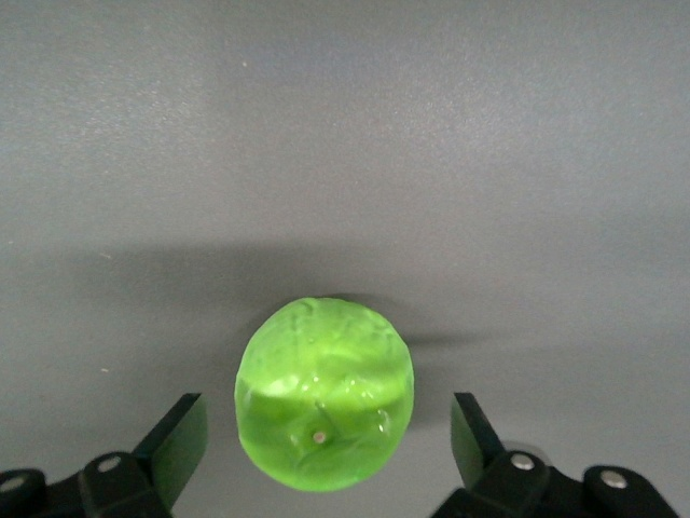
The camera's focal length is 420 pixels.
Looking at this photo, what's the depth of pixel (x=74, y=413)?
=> About 21.9 cm.
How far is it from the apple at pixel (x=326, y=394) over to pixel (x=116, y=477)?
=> About 6.4 cm.
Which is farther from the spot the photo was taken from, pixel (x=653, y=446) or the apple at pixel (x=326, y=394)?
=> Pixel (x=653, y=446).
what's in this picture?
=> A shiny, bright green, roundish object sits on a plain grey surface between two black gripper fingers.
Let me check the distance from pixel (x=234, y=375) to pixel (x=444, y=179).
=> About 14.3 cm.
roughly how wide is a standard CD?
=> about 12 cm across
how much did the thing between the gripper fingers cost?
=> can't tell from a photo
